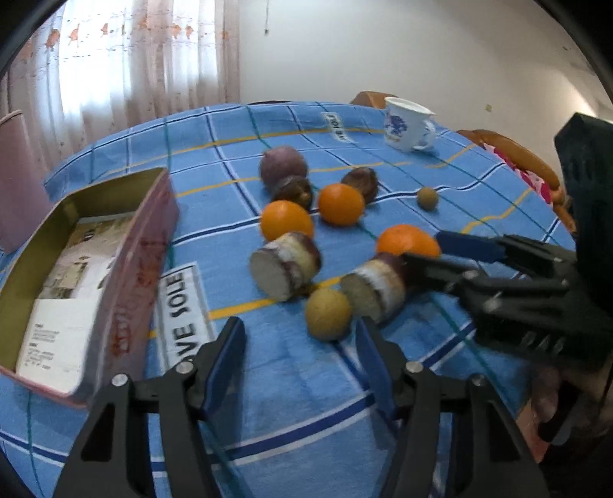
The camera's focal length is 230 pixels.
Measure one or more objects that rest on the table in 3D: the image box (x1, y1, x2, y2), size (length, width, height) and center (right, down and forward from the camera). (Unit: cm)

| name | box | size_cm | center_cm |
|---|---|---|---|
| small brown round fruit | [305, 288, 352, 341] | [2.3, 2.1, 2.2] | [1.1, 3.6, 11.8] |

